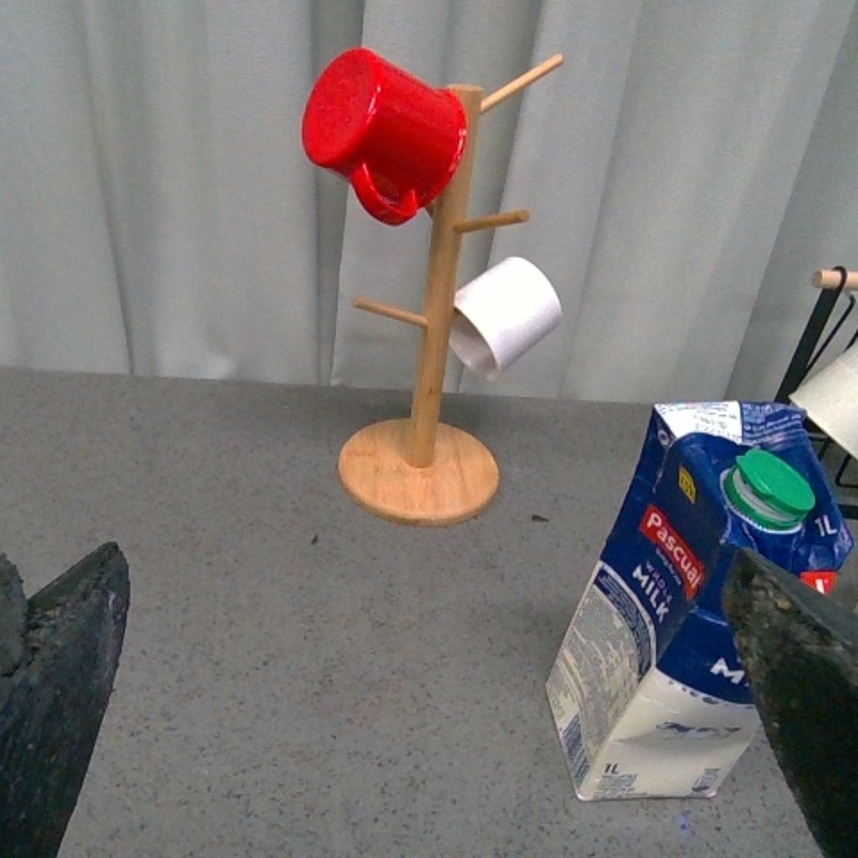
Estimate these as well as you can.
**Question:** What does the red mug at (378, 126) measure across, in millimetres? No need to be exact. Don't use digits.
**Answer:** ninety-one millimetres

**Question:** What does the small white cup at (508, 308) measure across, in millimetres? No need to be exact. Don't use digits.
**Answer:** sixty-two millimetres

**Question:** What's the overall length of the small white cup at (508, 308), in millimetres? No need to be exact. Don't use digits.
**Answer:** eighty-nine millimetres

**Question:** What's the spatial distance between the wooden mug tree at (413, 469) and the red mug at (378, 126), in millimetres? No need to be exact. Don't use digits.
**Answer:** two hundred seventy-three millimetres

